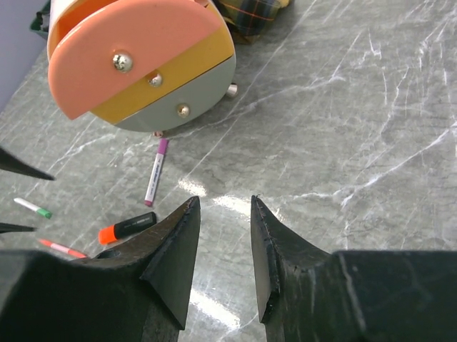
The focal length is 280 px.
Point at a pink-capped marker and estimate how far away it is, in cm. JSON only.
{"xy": [162, 142], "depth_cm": 50.5}
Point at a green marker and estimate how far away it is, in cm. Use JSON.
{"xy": [41, 211], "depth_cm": 55.6}
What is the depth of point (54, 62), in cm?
28.3
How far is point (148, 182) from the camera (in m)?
0.49
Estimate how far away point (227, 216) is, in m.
0.42
